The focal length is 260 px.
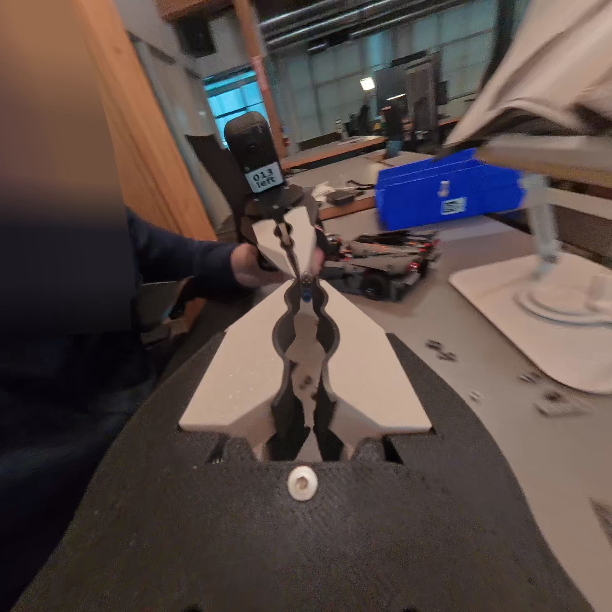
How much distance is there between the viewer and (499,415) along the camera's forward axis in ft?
0.724

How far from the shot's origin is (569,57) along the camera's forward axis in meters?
0.206

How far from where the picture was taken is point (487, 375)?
25.3cm

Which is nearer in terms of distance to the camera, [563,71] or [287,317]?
[287,317]

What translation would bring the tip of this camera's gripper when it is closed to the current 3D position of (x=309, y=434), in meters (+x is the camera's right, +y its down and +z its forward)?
(0.003, 0.139, 0.096)

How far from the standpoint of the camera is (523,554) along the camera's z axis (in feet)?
0.145

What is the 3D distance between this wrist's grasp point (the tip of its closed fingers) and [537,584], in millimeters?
132

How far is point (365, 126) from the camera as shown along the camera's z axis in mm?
4791

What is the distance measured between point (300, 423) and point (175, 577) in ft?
0.762

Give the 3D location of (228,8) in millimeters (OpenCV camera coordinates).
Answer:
(-1235, -4757, 4101)

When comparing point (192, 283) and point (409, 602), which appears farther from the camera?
point (192, 283)

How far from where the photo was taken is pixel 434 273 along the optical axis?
16.48 inches

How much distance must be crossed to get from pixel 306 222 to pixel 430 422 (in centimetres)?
23.0

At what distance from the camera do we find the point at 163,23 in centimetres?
370.1

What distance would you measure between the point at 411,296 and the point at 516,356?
150mm

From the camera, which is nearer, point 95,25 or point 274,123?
point 95,25

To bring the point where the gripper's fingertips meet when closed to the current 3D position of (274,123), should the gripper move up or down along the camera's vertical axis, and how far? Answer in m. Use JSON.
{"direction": "up", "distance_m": 2.929}

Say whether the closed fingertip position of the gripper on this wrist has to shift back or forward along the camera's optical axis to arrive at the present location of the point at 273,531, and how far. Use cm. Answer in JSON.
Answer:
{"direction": "back", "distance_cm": 10.9}

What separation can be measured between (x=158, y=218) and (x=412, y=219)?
2.155ft

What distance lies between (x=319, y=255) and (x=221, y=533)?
0.872ft

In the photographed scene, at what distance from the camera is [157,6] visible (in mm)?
3586

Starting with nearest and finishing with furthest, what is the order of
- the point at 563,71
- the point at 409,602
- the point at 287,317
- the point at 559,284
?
the point at 409,602 → the point at 287,317 → the point at 563,71 → the point at 559,284

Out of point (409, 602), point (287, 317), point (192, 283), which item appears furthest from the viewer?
point (192, 283)

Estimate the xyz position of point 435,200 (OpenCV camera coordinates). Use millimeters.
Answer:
(277, -226, 548)

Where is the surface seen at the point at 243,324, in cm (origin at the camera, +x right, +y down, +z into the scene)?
(-2.4, 0.7, 9.7)

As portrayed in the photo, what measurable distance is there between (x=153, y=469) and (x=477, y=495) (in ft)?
0.220

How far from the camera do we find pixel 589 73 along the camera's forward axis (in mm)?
192
